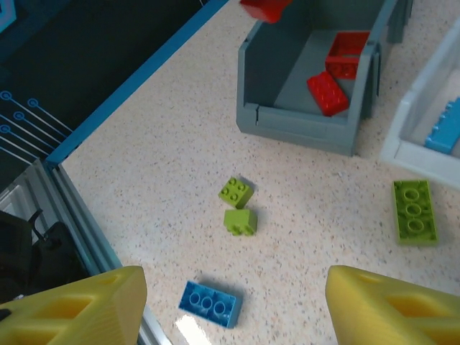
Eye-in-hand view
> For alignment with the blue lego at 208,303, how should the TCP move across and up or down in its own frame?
2.7 cm to the left and 19.4 cm down.
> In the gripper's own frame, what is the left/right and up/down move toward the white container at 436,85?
23.0 cm to the right and 2.4 cm up.
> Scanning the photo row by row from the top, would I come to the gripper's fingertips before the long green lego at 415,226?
No.
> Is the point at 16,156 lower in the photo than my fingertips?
No.
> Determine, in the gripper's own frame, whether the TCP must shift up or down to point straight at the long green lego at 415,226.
Down.
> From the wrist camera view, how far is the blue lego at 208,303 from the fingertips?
Roughly 24.6 cm.
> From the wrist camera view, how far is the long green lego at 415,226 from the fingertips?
Roughly 25.0 cm.
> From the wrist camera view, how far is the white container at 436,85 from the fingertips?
Roughly 34.8 cm.
